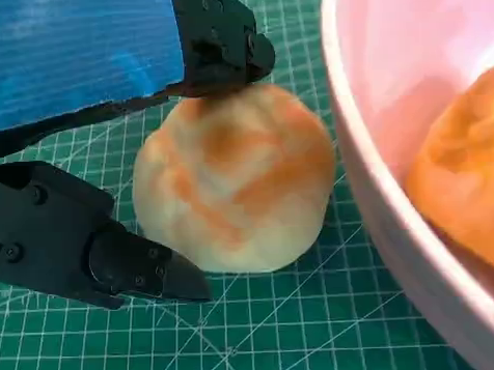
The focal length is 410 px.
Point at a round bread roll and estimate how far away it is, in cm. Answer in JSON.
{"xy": [232, 178], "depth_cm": 13.8}
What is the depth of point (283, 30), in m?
0.229
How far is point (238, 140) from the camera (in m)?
0.139
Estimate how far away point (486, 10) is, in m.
0.155
